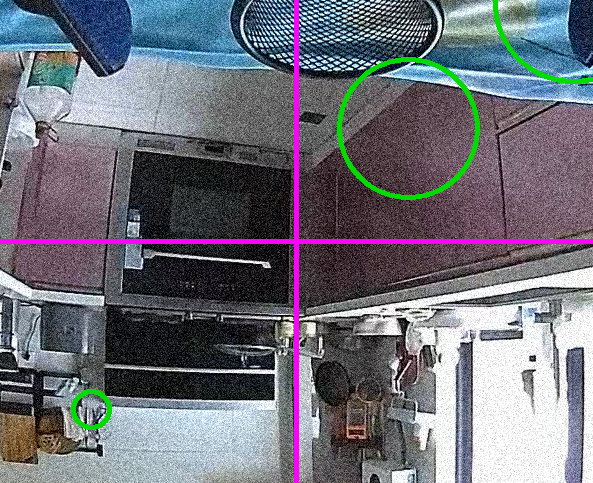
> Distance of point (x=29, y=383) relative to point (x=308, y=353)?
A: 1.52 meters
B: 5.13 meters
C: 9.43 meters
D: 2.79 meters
A
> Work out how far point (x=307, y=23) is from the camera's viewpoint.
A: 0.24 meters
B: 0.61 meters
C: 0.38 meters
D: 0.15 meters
A
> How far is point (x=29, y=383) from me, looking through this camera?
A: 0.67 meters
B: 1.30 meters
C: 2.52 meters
C
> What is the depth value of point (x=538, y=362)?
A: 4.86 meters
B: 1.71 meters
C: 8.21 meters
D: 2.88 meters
B
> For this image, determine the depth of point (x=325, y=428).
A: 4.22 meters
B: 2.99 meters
B
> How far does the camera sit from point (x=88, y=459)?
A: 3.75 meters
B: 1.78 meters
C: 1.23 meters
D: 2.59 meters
D
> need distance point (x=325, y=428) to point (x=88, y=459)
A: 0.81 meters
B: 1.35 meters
B
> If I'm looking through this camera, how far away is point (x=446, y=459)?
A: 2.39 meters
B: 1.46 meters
A
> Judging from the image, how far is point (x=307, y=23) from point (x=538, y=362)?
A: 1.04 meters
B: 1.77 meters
B
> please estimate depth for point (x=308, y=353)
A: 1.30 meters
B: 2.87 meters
B
